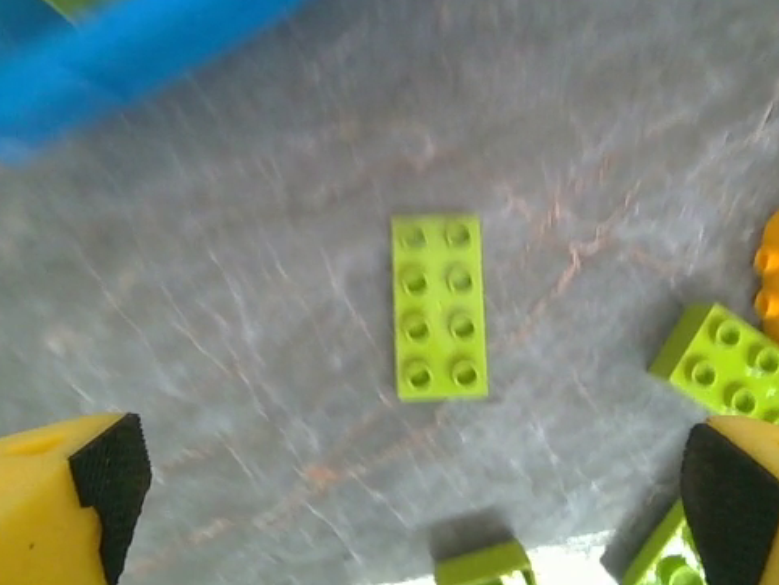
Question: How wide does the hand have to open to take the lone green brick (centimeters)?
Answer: 3.2 centimeters

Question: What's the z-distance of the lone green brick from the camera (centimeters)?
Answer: 22.5 centimeters

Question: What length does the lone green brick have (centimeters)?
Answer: 6.5 centimeters

